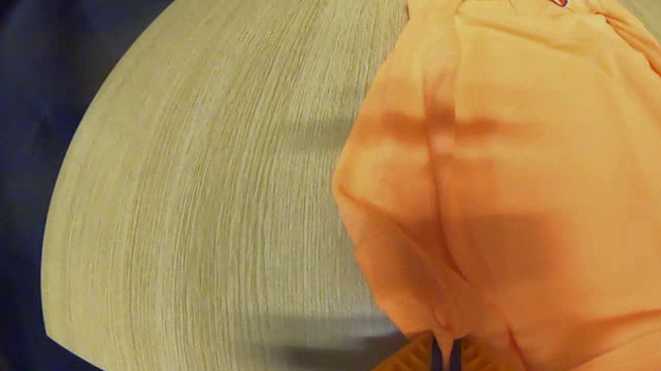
**Question:** How much farther away does the point at 604,66 sit than the point at 576,228?
**Answer:** roughly 0.042 m

**Question:** what is distance of the point at 621,96 to the camera
**Answer:** roughly 0.163 m

**Question:** camera to the point at 272,123 distance pls
**Answer:** roughly 0.228 m

